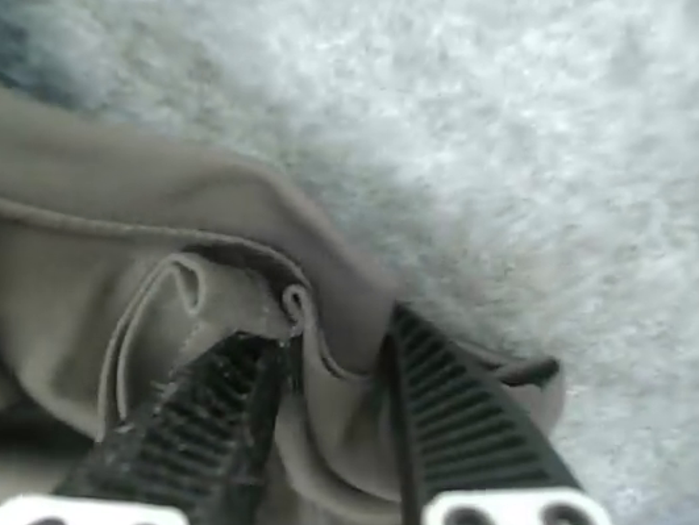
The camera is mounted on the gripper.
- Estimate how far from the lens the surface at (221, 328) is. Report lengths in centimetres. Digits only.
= 11.4
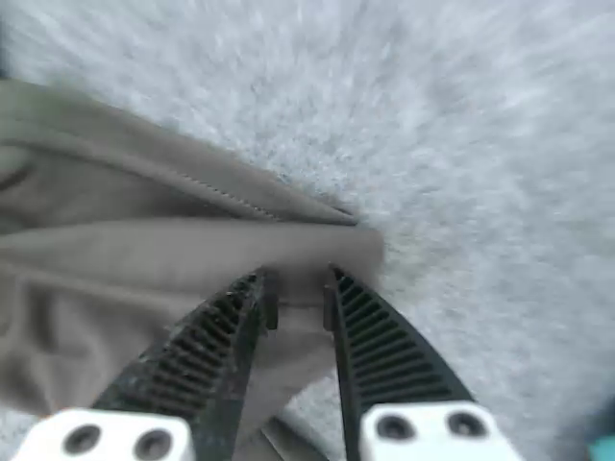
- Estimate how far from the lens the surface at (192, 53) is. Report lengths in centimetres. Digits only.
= 12.1
